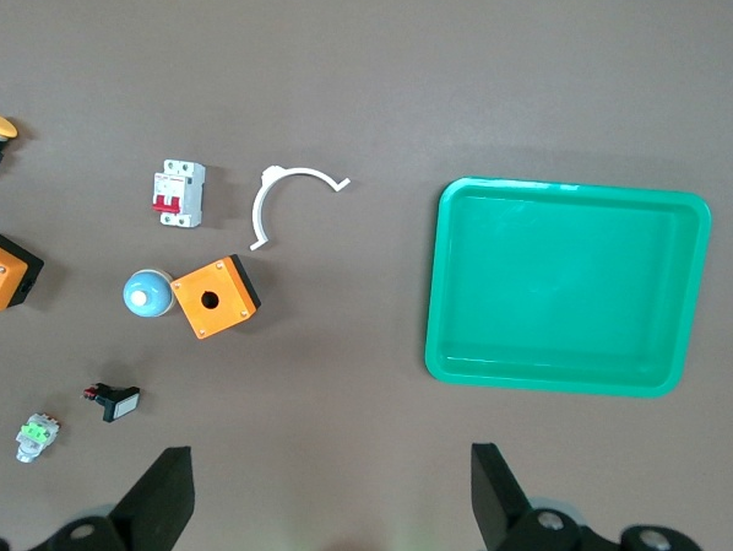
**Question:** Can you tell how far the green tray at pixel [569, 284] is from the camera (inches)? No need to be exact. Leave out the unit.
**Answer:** 24

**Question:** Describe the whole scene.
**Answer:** Several small parts, including orange and black boxes, a white device with a red switch and a curved white piece, lie spread over a plain grey surface. A green tray sits on the right. Dark gripper fingers show at the bottom edge.

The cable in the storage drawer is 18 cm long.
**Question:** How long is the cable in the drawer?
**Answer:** The cable is 18 cm long.

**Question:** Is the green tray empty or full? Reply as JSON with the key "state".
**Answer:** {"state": "empty"}

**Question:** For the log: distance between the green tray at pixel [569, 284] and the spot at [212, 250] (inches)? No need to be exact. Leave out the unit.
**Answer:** 18

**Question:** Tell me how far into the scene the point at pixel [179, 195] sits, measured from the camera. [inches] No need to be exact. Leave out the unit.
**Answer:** 22

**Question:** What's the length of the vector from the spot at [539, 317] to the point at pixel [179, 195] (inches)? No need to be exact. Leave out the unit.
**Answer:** 19

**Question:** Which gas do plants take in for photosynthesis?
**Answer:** Carbon dioxide

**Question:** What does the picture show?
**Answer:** It shows a green tray and an assortment of small electrical-looking parts on a grey surface, with dark gripper fingers at the bottom.

